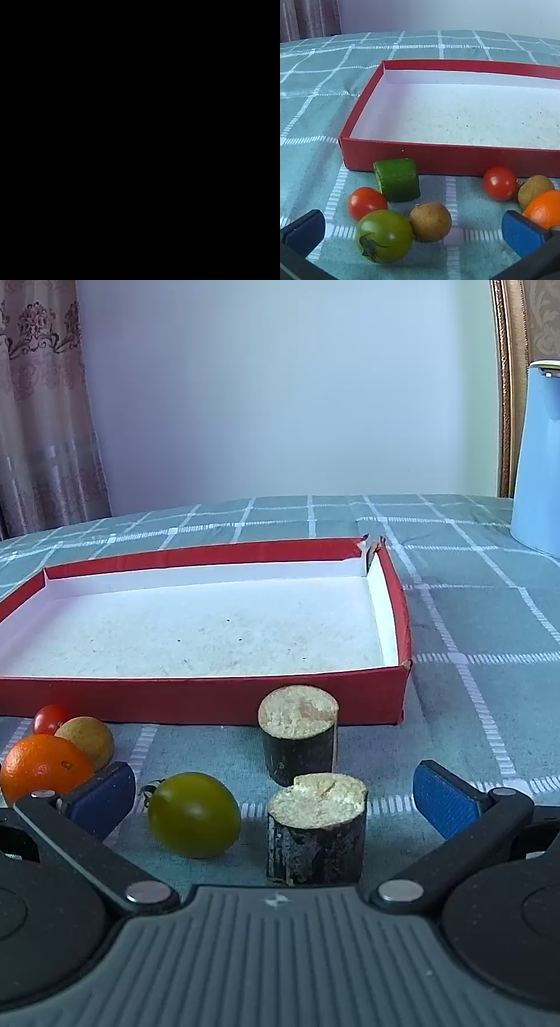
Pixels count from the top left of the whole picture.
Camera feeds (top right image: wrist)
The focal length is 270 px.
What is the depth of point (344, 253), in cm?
16.1
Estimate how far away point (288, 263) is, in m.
0.070
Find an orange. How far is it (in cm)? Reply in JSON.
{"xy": [551, 210], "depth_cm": 13.6}
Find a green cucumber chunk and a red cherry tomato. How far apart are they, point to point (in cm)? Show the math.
Green cucumber chunk: pixel (397, 179), depth ≈ 18.3 cm
Red cherry tomato: pixel (366, 202), depth ≈ 17.4 cm
Gap in the image plane ≈ 2.5 cm
Depth gap = 18.3 − 17.4 = 0.9 cm
Distance = √(gap in the image plane² + depth gap²) = √(2.5² + 0.9²) = 2.7 cm
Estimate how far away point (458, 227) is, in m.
0.177
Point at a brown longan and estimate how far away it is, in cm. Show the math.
Pixel: (430, 220)
Edge pixels: (427, 202), (433, 241)
Apparent size = √((433 − 427)² + (241 − 202)²) = 39 px
Real size ≈ 2.5 cm
Depth = focal length × real size ÷ apparent size = 270 × 2.5 ÷ 39 = 17.3 cm
